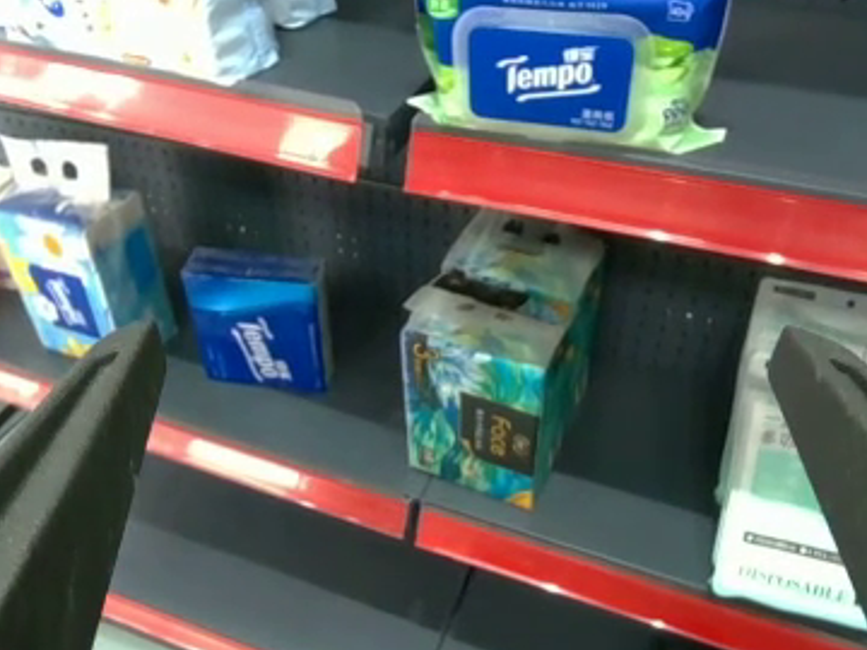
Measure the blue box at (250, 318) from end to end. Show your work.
Actual span ≈ 14.5 cm
Endpoints: (190, 314), (327, 325)
Span in the image = √((327 - 190)² + (325 - 314)²) = 137 px
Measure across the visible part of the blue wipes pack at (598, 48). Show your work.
Actual span ≈ 16.9 cm
Endpoints: (421, 42), (717, 53)
Span in the image = √((717 - 421)² + (53 - 42)²) = 296 px
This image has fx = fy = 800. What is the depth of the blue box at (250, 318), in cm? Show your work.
Depth = focal length × actual span / span in the image = 800 × 14.5 / 137 = 84.7 cm
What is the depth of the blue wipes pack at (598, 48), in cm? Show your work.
Depth = focal length × actual span / span in the image = 800 × 16.9 / 296 = 45.7 cm
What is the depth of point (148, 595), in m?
1.092
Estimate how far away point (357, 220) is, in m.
0.924
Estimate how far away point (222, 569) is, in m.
1.123
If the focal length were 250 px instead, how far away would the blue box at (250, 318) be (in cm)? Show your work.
Depth = focal length × actual span / span in the image = 250 × 14.5 / 137 = 26.5 cm
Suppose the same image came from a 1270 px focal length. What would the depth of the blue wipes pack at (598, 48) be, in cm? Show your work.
Depth = focal length × actual span / span in the image = 1270 × 16.9 / 296 = 72.5 cm
